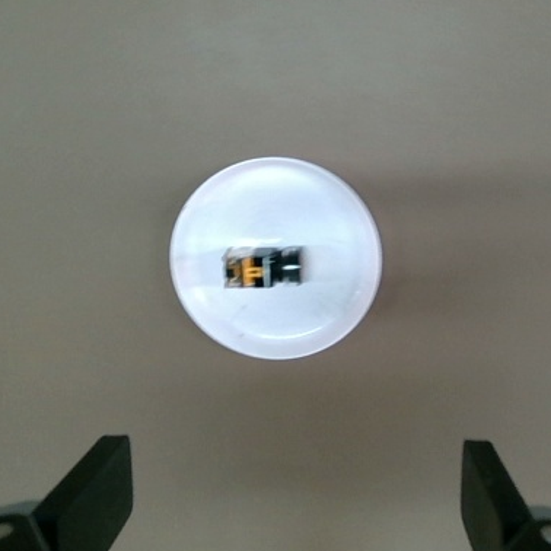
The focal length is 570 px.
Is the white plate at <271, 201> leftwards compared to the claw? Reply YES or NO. YES
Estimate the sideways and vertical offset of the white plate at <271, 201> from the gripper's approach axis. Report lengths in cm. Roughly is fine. 5 to the left and 6 up
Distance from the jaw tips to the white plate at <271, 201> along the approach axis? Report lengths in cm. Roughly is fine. 34
